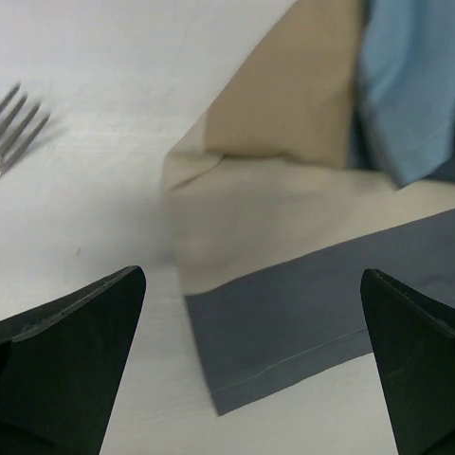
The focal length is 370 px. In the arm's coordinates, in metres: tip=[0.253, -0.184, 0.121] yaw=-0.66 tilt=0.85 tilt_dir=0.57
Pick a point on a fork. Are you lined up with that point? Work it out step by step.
Fork: pixel (0, 137)
Where the gripper would land if lowered straight down: (205, 247)
Error right in the image ≈ -0.110 m
Error up in the image ≈ 0.063 m
Image right, in the arm's axes = (cos(yaw), sin(yaw)) = (cos(-0.66), sin(-0.66)) = (0.790, -0.613)
Image up, in the arm's axes = (-sin(yaw), cos(yaw)) = (0.613, 0.790)
Move = error right × image right + error up × image up = -0.110 × (0.790, -0.613) + 0.063 × (0.613, 0.790) = (-0.048, 0.117) m
New position = tip + move = (0.253, -0.184) + (-0.048, 0.117) = (0.205, -0.067) m
Distance to move = √((-0.048)² + 0.117²) = 0.126 m
Lined up (within 0.02 m)? 0.126 ≥ 0.02, so no
